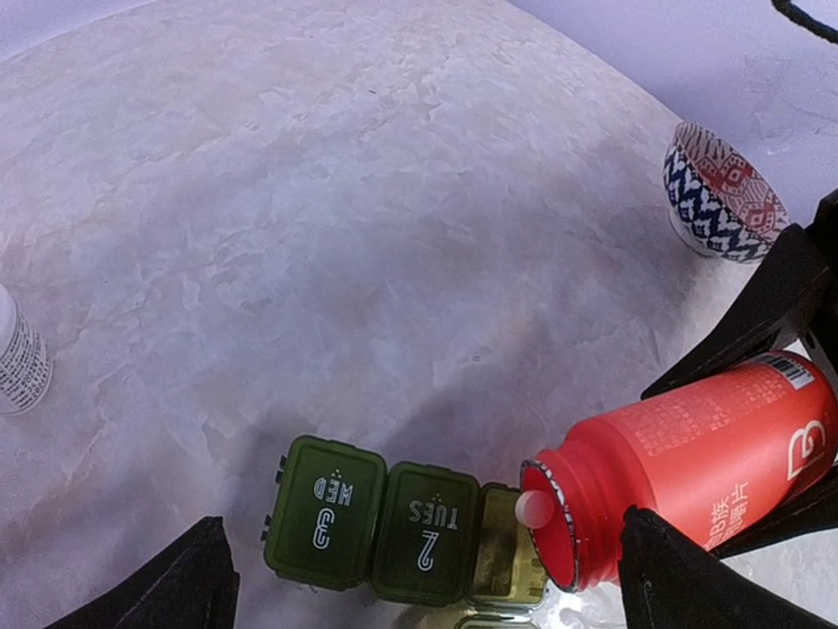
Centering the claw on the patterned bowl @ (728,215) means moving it 180 mm to the right and 40 mm up.
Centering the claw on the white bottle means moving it 129 mm to the left and 27 mm up.
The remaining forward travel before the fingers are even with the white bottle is 32 mm.
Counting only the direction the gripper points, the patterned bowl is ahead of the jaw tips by 165 mm.
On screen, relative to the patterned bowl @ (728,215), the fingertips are lower.
